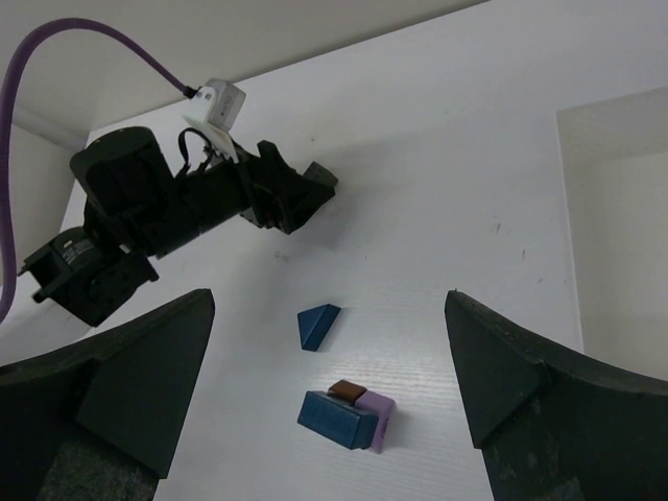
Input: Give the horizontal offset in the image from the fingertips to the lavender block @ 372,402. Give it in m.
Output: right: 0.033 metres
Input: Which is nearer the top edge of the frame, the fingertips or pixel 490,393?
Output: the fingertips
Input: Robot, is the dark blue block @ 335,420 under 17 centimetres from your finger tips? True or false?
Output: false
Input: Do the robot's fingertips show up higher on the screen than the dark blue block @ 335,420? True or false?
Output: true
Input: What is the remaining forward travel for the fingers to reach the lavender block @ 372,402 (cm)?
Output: 5.9 centimetres
